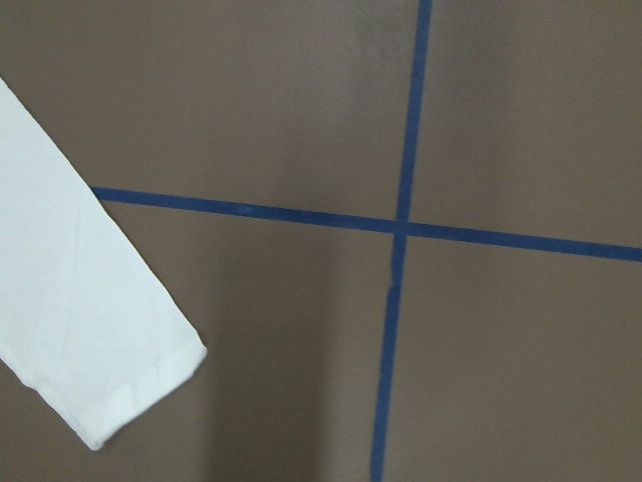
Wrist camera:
The camera sees the surface at (467, 297) at a depth of 13.6 inches.
Measured from the camera, the surface at (557, 346) is 13.3 inches away.
The distance between the lens and the surface at (416, 29) is 14.2 inches.
